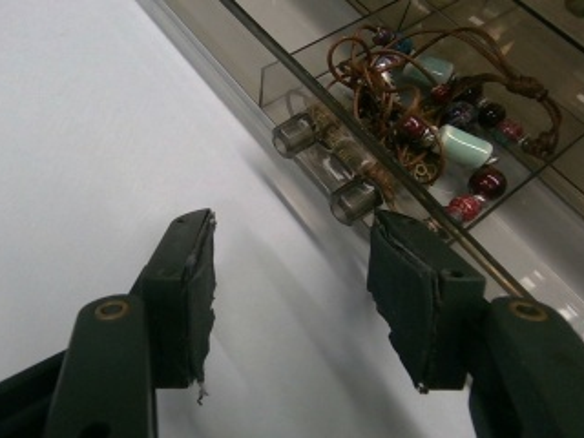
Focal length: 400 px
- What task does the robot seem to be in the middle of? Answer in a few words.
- Reaching for the clear container's knobs
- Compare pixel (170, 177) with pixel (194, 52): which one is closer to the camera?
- pixel (170, 177)
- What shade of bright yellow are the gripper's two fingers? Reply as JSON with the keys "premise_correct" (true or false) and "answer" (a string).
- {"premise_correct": false, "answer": "The gripper's fingers are not yellow; they are black or very dark."}
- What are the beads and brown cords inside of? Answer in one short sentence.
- The beads and brown cords are inside a clear plastic container with compartments.
